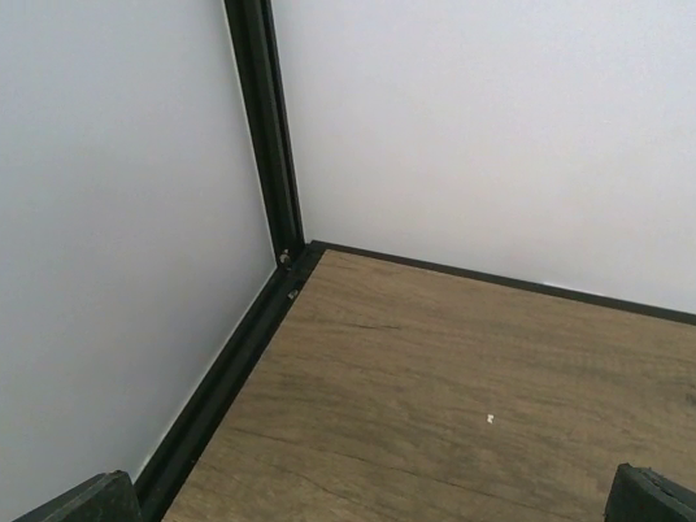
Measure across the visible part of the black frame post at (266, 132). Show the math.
Real span ≈ 3.6 cm
Endpoints: (252, 135), (287, 129)
Apparent span = √((287 - 252)² + (135 - 129)²) = 36 px
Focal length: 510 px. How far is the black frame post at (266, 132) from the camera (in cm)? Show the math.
Depth = focal length × real span / apparent span = 510 × 3.6 / 36 = 51.0 cm
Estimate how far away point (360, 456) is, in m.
0.404
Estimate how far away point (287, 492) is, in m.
0.385
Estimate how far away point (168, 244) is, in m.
0.425
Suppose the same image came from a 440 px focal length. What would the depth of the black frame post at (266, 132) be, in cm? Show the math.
Depth = focal length × real span / apparent span = 440 × 3.6 / 36 = 44.0 cm
